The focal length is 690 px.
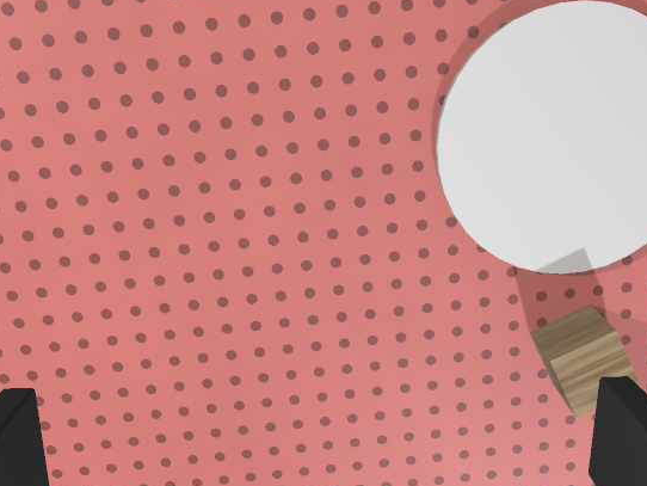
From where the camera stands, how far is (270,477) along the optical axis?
255 mm

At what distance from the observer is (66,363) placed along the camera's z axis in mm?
242

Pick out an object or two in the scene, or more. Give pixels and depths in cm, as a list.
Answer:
- cube (581,356): 21.7 cm
- coaster (571,136): 21.7 cm

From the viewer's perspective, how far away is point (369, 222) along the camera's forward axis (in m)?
0.229

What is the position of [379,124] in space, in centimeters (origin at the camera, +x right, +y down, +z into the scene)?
(1.8, -3.7, 22.0)

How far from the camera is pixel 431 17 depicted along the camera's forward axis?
0.211 meters

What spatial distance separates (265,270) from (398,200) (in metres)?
0.050

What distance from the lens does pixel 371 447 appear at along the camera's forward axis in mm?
252

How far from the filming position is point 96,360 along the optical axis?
24.2cm

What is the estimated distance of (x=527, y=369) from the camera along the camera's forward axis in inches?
9.60

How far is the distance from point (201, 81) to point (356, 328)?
0.096 metres

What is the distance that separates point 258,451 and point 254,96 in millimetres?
127

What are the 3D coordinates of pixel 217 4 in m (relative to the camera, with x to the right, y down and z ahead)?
(-0.032, -0.072, 0.210)

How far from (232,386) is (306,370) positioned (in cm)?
2.7

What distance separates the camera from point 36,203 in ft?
0.745
